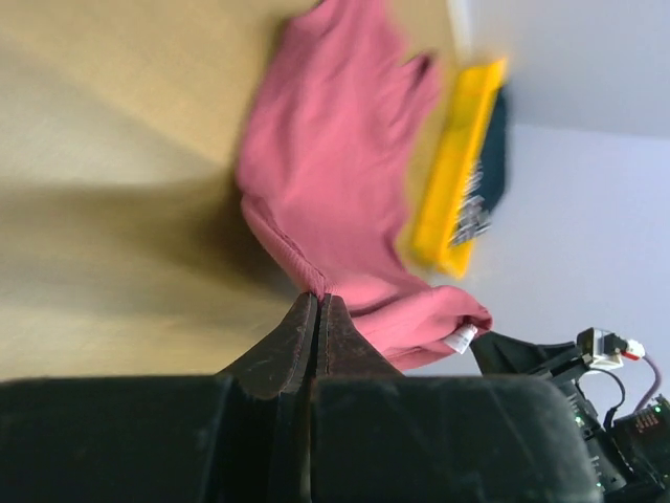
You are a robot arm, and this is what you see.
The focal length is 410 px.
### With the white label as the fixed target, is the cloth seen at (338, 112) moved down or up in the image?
Down

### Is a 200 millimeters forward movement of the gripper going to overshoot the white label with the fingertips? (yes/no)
Yes

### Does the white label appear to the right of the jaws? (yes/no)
Yes

